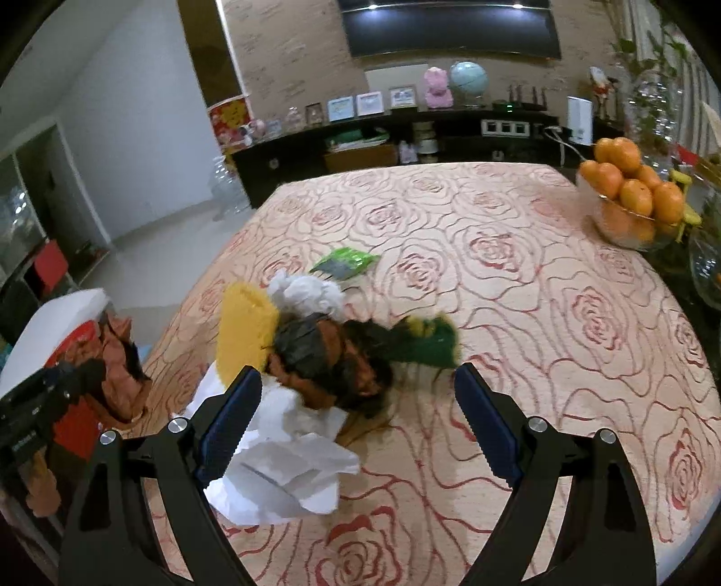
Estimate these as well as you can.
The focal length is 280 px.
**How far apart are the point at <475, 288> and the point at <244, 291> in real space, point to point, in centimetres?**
roughly 20.7 cm

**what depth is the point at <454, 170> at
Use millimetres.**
Approximately 502 mm.

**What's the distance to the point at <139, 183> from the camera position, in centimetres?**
192.7 cm.

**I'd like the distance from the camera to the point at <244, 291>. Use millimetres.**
It's roughly 168 mm from the lens.

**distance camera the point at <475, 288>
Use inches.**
That's 10.0 in.

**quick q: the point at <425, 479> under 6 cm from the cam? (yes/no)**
no

